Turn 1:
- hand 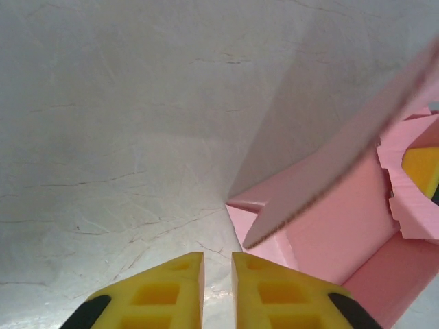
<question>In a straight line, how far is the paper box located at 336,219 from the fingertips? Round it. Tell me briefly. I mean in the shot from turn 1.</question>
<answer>Roughly 13 cm.</answer>
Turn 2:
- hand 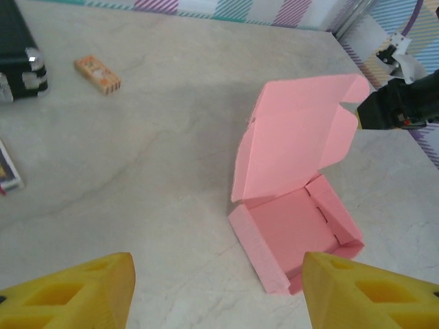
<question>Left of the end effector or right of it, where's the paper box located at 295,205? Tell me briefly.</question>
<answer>Looks like right.</answer>
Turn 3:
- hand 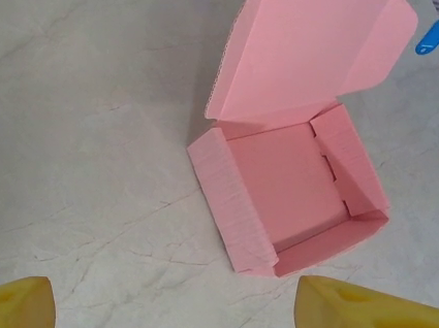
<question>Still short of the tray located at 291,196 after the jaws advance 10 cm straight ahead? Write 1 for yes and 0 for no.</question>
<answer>1</answer>
